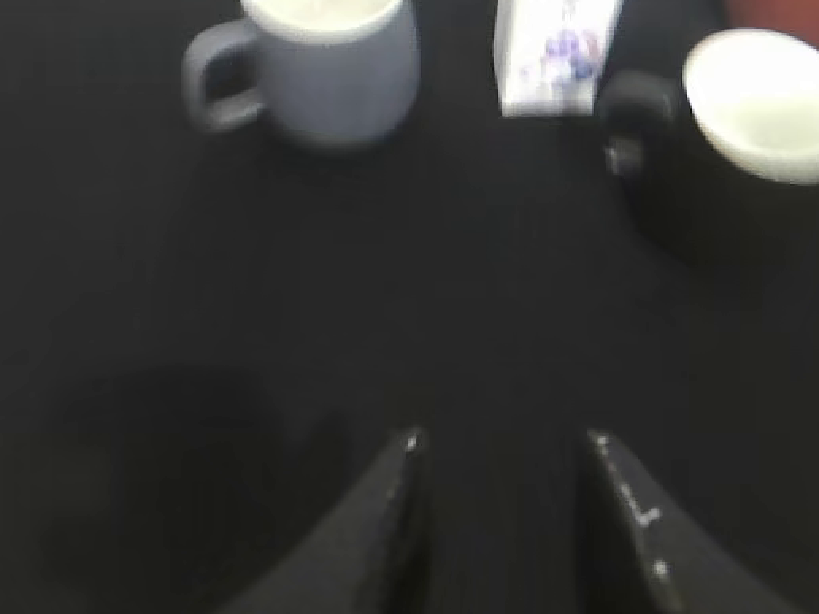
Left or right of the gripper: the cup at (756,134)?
right

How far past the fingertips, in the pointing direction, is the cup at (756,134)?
26.5 cm

